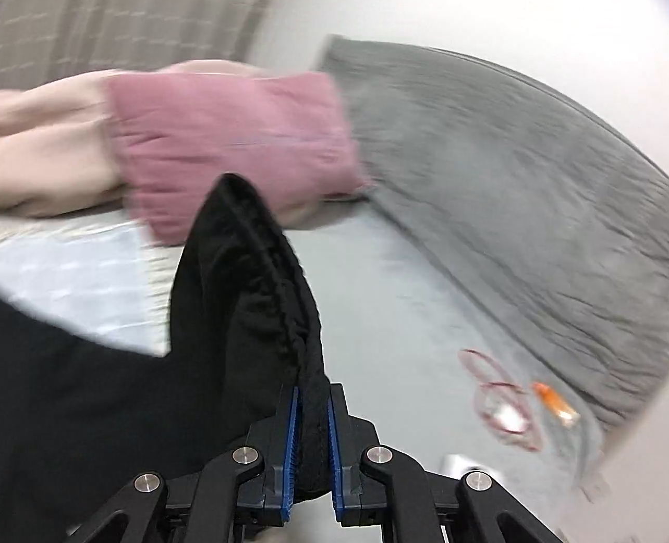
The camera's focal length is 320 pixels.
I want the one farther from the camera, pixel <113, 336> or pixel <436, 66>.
pixel <436, 66>
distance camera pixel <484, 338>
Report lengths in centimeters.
about 65.7cm
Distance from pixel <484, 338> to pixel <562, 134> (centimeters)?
about 58.3cm
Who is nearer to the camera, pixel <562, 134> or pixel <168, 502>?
pixel <168, 502>
